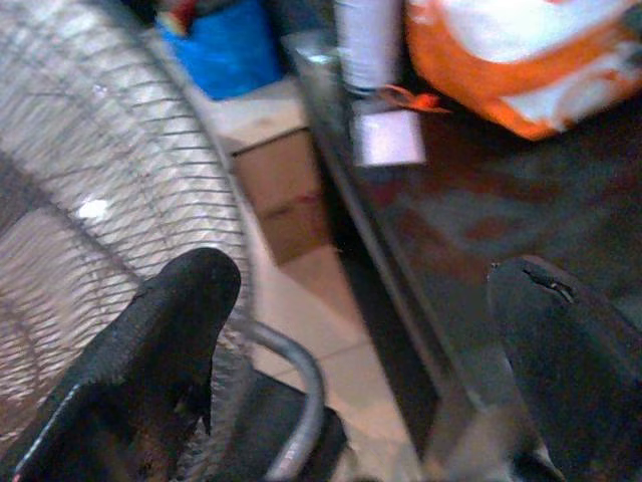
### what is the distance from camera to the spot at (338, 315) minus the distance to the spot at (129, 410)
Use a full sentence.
The front-to-back separation from the spot at (129, 410) back to the spot at (338, 315) is 0.811 m.

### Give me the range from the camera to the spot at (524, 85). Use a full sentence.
In this image, the depth of the spot at (524, 85) is roughly 0.356 m.

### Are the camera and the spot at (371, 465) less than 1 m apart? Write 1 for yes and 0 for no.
1

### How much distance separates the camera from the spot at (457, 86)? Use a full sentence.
Relative to the camera, the spot at (457, 86) sits at a depth of 0.385 m.

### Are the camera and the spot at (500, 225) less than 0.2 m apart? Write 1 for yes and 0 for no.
0

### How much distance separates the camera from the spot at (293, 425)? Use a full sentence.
The distance from the camera to the spot at (293, 425) comes out to 0.375 m.

